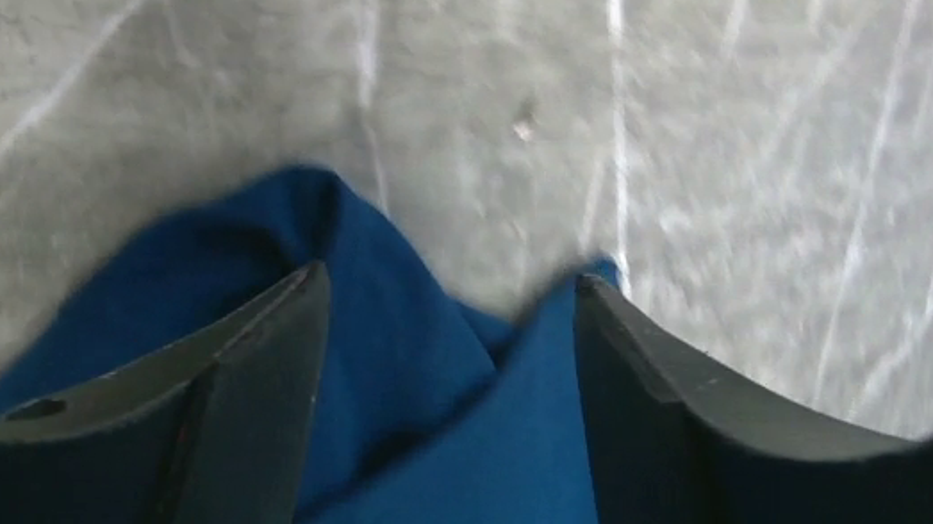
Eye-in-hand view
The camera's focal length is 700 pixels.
**Robot, how far are your fingertips from the blue cloth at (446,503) (inches)?**
I'd put it at 4.1 in.

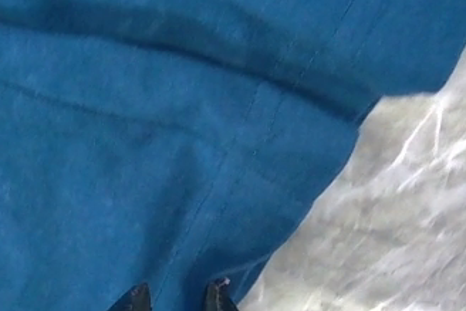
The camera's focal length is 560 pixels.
**Robot, how far are your fingertips from the blue cloth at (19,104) (inches)?**
I'd put it at 2.7 in.

